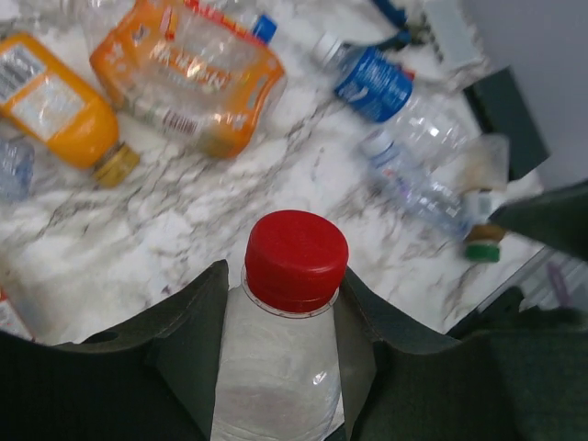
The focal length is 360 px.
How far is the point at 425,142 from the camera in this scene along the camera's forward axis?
488 mm

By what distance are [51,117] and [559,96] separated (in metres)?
0.666

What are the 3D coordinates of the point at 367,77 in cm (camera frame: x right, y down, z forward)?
(7.6, -15.9, 38.7)

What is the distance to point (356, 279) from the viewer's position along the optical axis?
121 mm

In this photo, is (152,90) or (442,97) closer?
(152,90)

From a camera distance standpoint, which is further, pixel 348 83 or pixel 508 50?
pixel 508 50

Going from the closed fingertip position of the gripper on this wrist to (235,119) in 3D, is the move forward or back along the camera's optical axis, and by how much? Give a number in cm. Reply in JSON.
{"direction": "forward", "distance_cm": 15.3}

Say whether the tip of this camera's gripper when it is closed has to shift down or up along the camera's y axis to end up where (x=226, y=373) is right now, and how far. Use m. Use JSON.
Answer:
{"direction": "down", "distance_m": 0.033}

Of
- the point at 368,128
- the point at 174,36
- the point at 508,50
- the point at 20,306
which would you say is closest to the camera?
the point at 20,306

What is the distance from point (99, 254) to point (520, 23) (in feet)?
2.192

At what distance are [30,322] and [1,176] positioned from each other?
114mm

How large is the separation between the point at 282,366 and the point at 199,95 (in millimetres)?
255

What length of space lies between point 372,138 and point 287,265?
33.6 cm

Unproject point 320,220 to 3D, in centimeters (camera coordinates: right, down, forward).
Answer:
(0.8, -0.2, 11.9)

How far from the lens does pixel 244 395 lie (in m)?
0.126

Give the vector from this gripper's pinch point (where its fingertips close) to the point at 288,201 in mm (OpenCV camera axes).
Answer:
(-2, -44, 238)

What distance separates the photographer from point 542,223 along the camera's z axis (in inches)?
7.23

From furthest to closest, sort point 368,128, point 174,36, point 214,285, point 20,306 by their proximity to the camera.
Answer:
point 368,128 → point 174,36 → point 20,306 → point 214,285

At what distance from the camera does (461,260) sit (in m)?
0.487

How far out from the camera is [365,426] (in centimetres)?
7.8

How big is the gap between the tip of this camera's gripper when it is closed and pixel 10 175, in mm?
222

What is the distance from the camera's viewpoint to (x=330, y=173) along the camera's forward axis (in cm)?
41.5

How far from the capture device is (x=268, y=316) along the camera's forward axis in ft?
0.381

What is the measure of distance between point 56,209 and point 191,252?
11.5 centimetres

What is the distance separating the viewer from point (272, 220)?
0.115 metres

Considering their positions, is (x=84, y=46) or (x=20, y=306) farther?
(x=84, y=46)

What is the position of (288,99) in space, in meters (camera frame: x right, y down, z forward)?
(-0.009, -0.141, 0.406)
